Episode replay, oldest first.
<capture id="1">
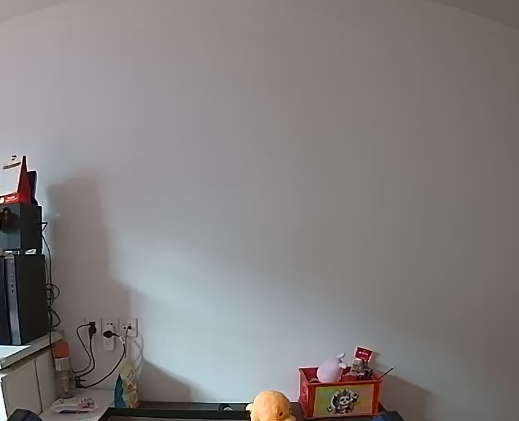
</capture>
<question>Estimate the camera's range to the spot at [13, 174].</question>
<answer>In camera coordinates, the spot at [13, 174] has a depth of 4.7 feet.</answer>
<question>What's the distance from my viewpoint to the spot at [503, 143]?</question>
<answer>The distance from the camera to the spot at [503, 143] is 6.3 feet.</answer>
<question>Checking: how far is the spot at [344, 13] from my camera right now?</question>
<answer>From the lens, the spot at [344, 13] is about 6.4 feet away.</answer>
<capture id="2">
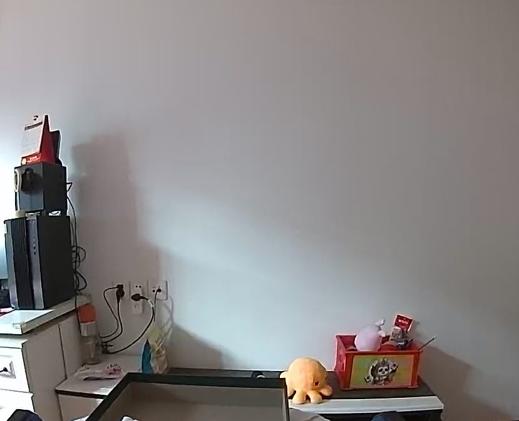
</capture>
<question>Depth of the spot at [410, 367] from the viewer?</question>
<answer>Judging by eye, the spot at [410, 367] is 4.5 feet from the camera.</answer>
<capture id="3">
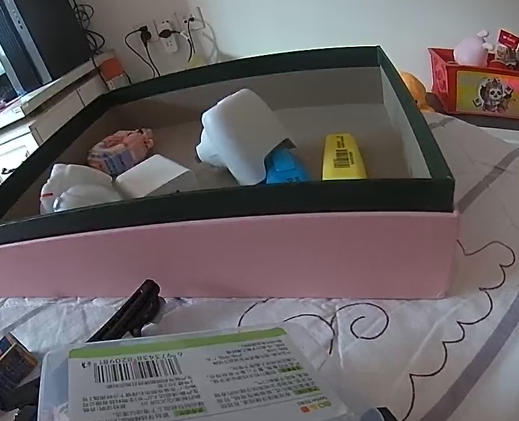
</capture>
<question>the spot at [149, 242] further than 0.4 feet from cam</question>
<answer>yes</answer>
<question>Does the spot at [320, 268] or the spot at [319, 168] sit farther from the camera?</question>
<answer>Of the pair the spot at [320, 268] and the spot at [319, 168], the one farther out is the spot at [319, 168].</answer>
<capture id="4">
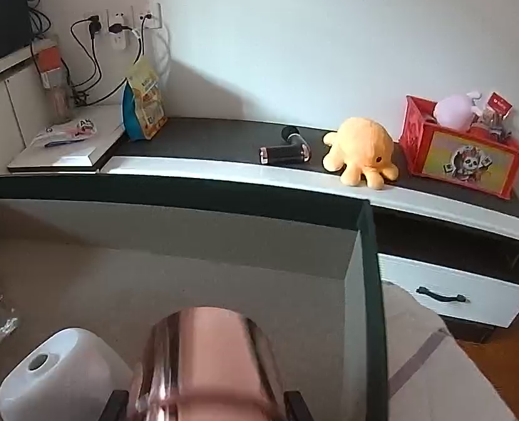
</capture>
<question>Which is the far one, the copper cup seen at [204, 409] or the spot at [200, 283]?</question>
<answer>Comparing the spot at [200, 283] and the copper cup seen at [204, 409], the more distant object is the spot at [200, 283].</answer>
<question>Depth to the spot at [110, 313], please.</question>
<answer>Seen from the camera, the spot at [110, 313] lies at a depth of 0.6 feet.</answer>
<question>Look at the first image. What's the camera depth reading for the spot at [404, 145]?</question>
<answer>The camera is separated from the spot at [404, 145] by 6.0 feet.</answer>
